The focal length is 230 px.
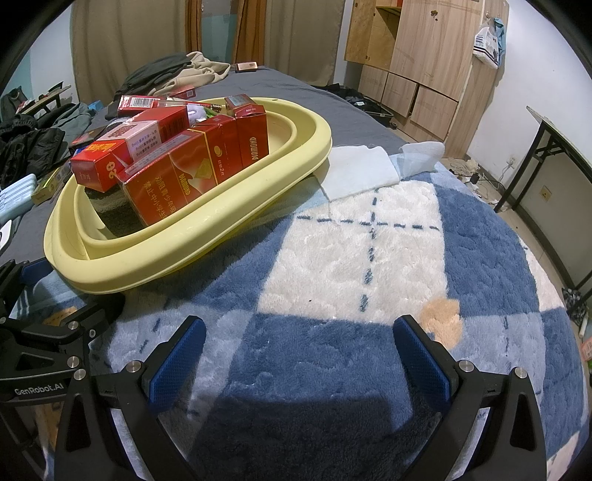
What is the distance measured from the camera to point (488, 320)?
94 mm

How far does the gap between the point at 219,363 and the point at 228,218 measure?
0.072 meters

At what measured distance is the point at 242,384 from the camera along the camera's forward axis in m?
0.082

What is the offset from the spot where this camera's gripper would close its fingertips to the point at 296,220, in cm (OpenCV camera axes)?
(-0.1, -5.7, 1.0)

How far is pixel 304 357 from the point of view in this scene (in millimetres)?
89

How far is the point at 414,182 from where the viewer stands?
0.168 metres

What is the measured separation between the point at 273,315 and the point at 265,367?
0.98 inches

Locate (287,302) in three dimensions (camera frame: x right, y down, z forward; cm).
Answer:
(-0.4, 2.3, 10.8)

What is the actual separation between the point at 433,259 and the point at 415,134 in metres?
1.670

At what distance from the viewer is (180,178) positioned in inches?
5.26

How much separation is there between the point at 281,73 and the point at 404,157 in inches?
18.83

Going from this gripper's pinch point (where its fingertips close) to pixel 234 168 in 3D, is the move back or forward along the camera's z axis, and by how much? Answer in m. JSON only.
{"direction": "forward", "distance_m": 0.036}

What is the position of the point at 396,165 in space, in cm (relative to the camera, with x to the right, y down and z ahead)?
(8.9, -7.9, 18.0)

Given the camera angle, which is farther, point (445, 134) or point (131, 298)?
point (445, 134)

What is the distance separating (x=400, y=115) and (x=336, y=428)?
73.35 inches

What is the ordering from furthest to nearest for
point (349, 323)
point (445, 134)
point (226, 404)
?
point (445, 134)
point (349, 323)
point (226, 404)

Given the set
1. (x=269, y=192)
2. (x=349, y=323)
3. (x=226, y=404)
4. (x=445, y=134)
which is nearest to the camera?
(x=226, y=404)

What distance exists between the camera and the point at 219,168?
15.5 cm

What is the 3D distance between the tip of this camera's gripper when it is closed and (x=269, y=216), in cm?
6.4

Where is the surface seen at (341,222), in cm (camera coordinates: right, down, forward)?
(2.8, -1.9, 13.9)

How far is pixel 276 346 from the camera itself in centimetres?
9.3

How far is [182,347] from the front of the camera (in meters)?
0.076

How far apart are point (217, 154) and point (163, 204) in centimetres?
5.2

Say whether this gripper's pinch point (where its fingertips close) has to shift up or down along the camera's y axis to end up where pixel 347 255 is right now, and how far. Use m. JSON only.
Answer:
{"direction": "up", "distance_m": 0.035}

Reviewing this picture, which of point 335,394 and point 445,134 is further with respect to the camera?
point 445,134

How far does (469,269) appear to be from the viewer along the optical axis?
0.116 metres

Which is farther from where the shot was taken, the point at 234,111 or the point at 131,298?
the point at 234,111
